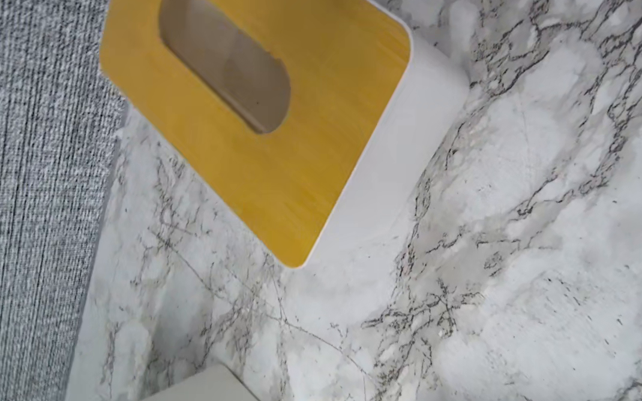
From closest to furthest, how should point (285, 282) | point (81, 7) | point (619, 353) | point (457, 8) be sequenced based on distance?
point (619, 353) → point (457, 8) → point (285, 282) → point (81, 7)

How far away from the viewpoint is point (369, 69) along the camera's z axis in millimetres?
182

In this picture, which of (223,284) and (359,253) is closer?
(359,253)

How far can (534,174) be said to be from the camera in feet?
0.734

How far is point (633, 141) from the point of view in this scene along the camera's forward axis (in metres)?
0.190

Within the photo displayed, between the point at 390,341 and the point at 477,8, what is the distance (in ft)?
0.728

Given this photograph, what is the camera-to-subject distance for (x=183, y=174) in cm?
42.4

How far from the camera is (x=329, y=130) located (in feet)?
0.649

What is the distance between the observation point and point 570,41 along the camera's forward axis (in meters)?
0.208

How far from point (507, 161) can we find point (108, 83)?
1.364ft

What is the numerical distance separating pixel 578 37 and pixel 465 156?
8.8 cm

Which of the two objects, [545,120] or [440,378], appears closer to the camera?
[545,120]

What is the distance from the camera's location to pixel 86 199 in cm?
52.1

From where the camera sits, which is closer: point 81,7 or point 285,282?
point 285,282

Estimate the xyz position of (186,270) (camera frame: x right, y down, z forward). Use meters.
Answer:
(-0.128, 0.066, 0.434)

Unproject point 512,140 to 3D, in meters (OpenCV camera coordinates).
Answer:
(0.118, -0.035, 0.231)

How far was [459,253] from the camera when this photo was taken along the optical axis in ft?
0.842

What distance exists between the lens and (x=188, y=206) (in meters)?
0.422

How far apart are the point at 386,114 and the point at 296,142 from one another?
5.2 centimetres

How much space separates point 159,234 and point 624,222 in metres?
0.418

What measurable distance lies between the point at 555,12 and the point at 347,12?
0.411ft

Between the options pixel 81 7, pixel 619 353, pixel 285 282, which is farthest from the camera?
pixel 81 7

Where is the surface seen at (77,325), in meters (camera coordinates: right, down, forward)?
(-0.317, 0.159, 0.610)
